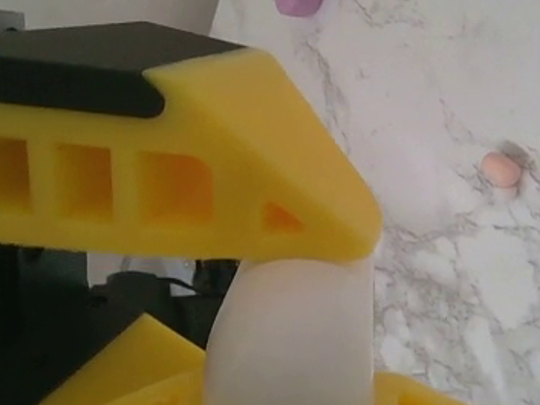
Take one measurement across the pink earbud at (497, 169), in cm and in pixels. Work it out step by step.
True size ≈ 2.2 cm
Edges: (483, 160), (519, 183)
Size in the image = √((519 − 483)² + (183 − 160)²) = 43 px
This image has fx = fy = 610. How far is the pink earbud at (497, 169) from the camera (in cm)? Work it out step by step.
Depth = focal length × true size / size in the image = 610 × 2.2 / 43 = 31.2 cm
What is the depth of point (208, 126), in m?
0.08
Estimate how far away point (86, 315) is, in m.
0.14
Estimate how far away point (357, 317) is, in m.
0.07
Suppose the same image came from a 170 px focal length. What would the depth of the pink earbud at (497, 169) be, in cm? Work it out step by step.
Depth = focal length × true size / size in the image = 170 × 2.2 / 43 = 8.7 cm
